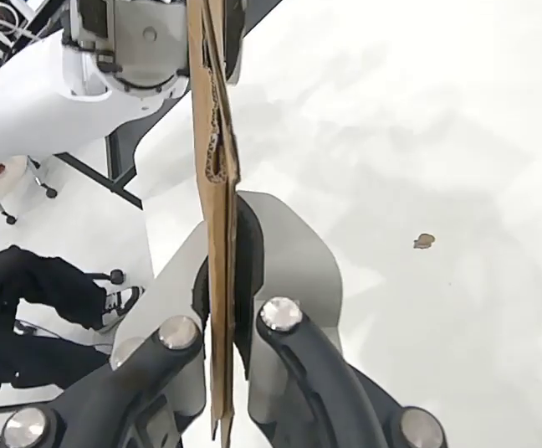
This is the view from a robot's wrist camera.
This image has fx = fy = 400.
the spot at pixel (529, 48) minus the spot at pixel (198, 255) depth (millimeters) ... 197
the spot at pixel (375, 7) minus the spot at pixel (187, 255) depth (millimeters) ... 309
